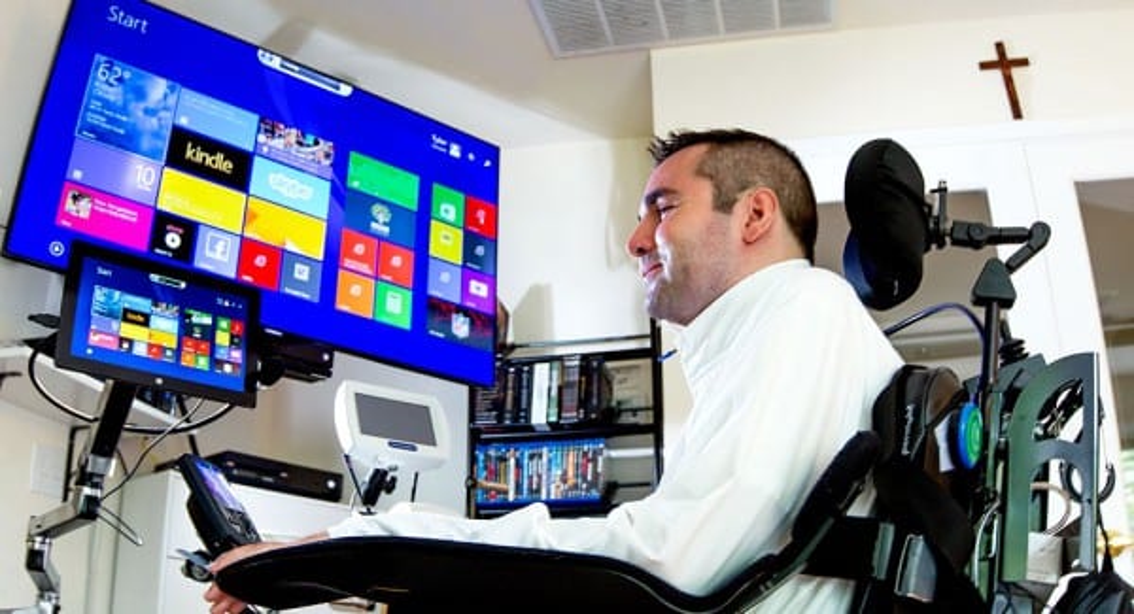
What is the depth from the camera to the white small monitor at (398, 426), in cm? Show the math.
Edges: (334, 426), (446, 426)
Real size across the view ≈ 27.4 cm
Size in the image = 446 − 334 = 112 px
Focal length ≈ 1140 px
Distance = focal length × real size ÷ size in the image = 1140 × 27.4 ÷ 112 = 278.9 cm
